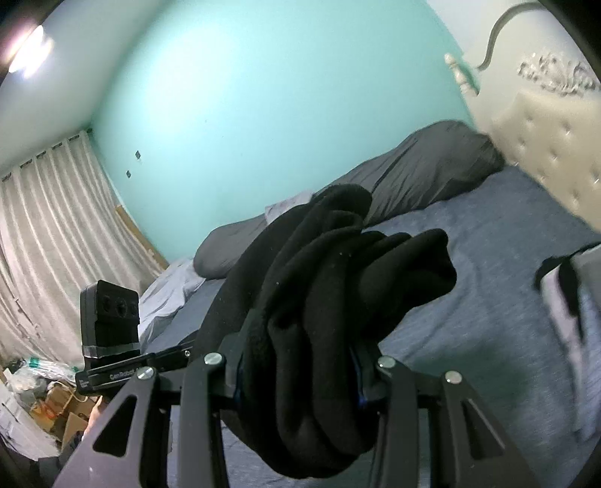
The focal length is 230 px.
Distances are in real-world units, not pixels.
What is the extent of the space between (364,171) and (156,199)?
1687 millimetres

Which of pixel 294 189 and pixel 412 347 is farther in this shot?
pixel 294 189

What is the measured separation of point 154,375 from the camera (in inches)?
2.52

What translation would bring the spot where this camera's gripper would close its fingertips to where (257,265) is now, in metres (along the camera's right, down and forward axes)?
(-0.030, -0.032, 0.022)

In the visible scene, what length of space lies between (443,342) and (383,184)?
0.68 m

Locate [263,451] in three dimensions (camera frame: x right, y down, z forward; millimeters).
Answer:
(-17, 88, 78)

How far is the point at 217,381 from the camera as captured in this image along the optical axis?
0.231ft

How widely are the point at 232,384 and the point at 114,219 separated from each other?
8.364 ft

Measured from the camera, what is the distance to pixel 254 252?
0.16 meters

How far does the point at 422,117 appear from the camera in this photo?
2.773ft

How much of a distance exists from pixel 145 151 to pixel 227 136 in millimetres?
840

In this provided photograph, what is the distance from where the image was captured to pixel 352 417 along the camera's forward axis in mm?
74

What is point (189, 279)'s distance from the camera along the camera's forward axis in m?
1.54

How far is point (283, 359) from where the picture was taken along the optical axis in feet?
0.28

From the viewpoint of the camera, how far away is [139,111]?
1.19 metres

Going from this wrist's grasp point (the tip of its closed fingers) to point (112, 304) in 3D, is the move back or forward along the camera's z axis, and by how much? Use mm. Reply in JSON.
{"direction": "forward", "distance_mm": 50}

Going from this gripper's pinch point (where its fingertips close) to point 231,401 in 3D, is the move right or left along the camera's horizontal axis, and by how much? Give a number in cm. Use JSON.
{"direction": "left", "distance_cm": 2.4}

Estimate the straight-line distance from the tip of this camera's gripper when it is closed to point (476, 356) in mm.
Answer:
410

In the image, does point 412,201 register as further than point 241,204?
No

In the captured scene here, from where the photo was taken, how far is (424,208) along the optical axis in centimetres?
82.8

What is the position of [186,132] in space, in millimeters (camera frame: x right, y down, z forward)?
(-746, -828, 1227)

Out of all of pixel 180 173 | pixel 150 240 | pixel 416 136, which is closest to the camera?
pixel 416 136

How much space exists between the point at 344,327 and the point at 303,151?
1.20 meters

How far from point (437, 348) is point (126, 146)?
7.755 feet

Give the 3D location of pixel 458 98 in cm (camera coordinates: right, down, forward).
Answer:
(75.6, -76.5, 71.5)

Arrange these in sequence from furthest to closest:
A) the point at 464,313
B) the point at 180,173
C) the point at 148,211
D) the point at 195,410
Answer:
the point at 148,211
the point at 180,173
the point at 464,313
the point at 195,410

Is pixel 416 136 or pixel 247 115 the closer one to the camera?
pixel 416 136
